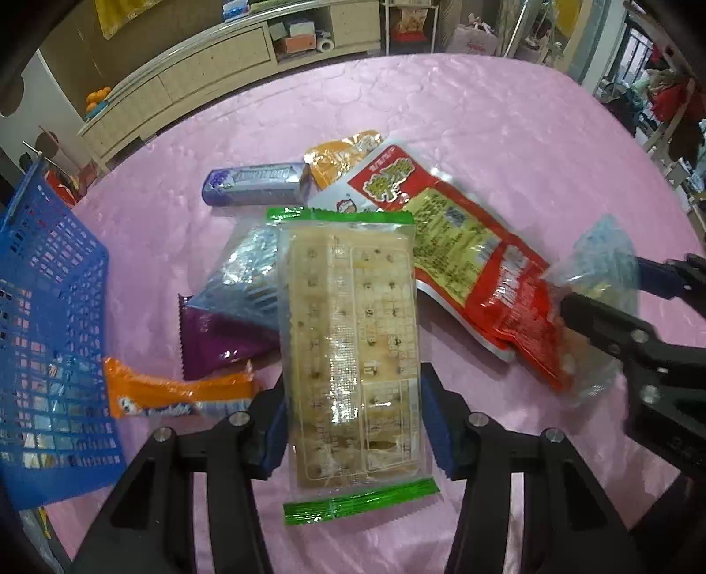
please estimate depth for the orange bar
0.109 m
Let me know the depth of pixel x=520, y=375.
0.113 m
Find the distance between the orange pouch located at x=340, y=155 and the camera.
0.159 m
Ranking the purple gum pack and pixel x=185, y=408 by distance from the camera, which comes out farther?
the purple gum pack
